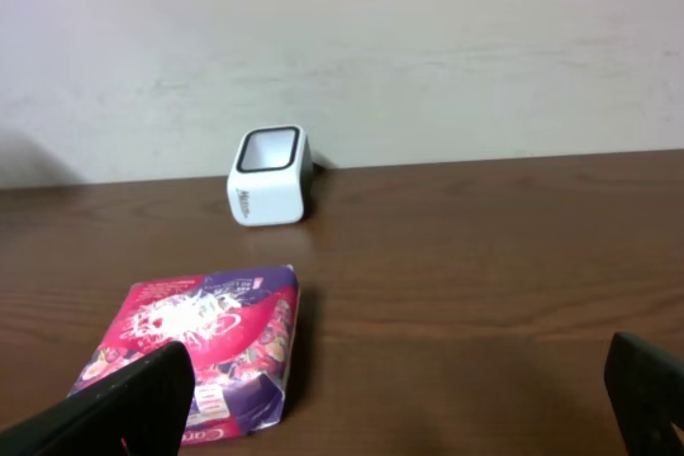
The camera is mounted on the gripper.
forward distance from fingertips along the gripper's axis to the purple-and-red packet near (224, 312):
15.4 cm
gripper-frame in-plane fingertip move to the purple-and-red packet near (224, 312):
Left by 11.3 cm / down by 9.5 cm
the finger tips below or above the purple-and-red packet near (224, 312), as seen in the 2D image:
Below
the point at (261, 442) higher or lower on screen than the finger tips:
Lower
